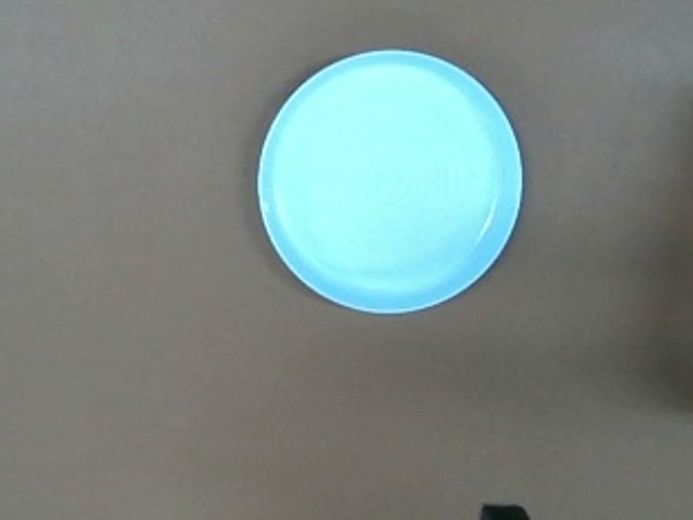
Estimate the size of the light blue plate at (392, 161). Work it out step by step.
Actual span ≈ 18.6 cm
Edges: (258, 182), (520, 182)
Span in pixels = 520 - 258 = 262 px
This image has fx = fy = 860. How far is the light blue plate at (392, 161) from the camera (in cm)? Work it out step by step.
Distance from the camera = focal length · actual span / span in pixels = 860 · 18.6 / 262 = 61.1 cm
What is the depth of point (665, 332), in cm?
63.9
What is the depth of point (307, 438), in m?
0.65
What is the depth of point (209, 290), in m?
0.64
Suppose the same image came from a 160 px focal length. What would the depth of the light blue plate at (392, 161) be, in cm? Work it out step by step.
Distance from the camera = focal length · actual span / span in pixels = 160 · 18.6 / 262 = 11.4 cm
